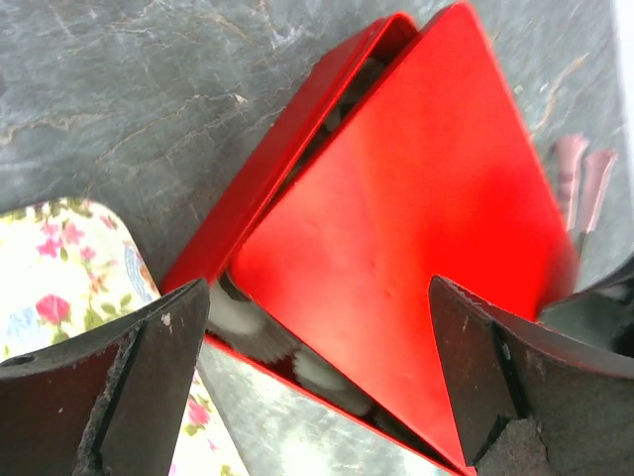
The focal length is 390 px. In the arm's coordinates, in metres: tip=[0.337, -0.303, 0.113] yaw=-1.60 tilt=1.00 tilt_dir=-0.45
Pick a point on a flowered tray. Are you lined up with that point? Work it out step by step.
Flowered tray: at (75, 275)
Going straight down, the gripper lands at: (288, 282)
Error right in the image ≈ -0.080 m
Error up in the image ≈ 0.003 m
Image right, in the arm's axes = (cos(yaw), sin(yaw)) = (cos(-1.60), sin(-1.60)) = (-0.029, -1.000)
Image up, in the arm's axes = (-sin(yaw), cos(yaw)) = (1.000, -0.029)
Move = error right × image right + error up × image up = -0.080 × (-0.029, -1.000) + 0.003 × (1.000, -0.029) = (0.005, 0.080) m
Target = tip + move = (0.337, -0.303) + (0.005, 0.080) = (0.342, -0.223) m
Distance to move = √(0.005² + 0.080²) = 0.080 m
Lined up (within 0.02 m)? 0.080 ≥ 0.02, so no
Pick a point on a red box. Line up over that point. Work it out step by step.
Red box: at (428, 185)
Going straight down, the gripper lands at: (288, 282)
Error right in the image ≈ 0.084 m
Error up in the image ≈ 0.046 m
Image right, in the arm's axes = (cos(yaw), sin(yaw)) = (cos(-1.60), sin(-1.60)) = (-0.029, -1.000)
Image up, in the arm's axes = (-sin(yaw), cos(yaw)) = (1.000, -0.029)
Move = error right × image right + error up × image up = 0.084 × (-0.029, -1.000) + 0.046 × (1.000, -0.029) = (0.044, -0.085) m
Target = tip + move = (0.337, -0.303) + (0.044, -0.085) = (0.381, -0.388) m
Distance to move = √(0.044² + (-0.085)²) = 0.096 m
Lined up to begin with (within 0.02 m)? 0.096 ≥ 0.02, so no
